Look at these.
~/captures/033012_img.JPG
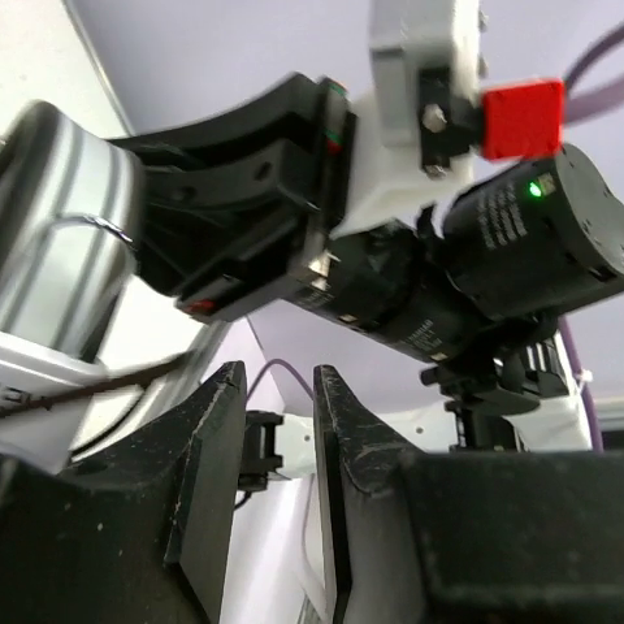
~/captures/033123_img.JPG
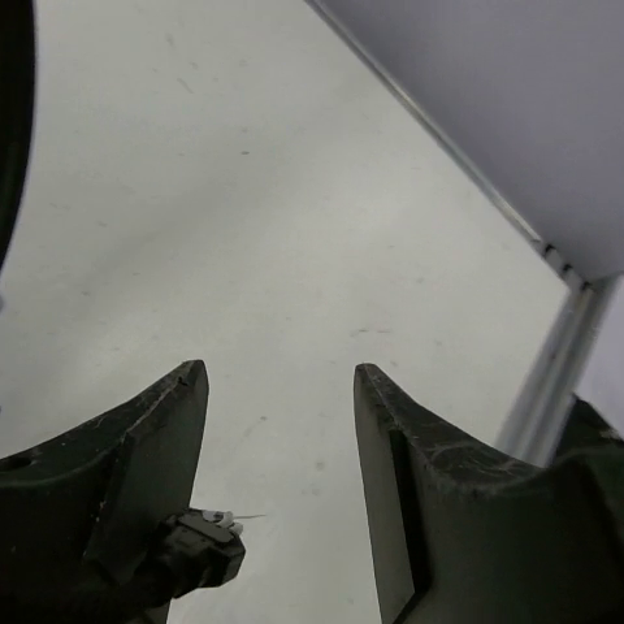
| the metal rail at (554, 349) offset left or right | right by 0.253 metres |
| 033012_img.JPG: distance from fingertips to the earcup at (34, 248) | 0.073 metres |
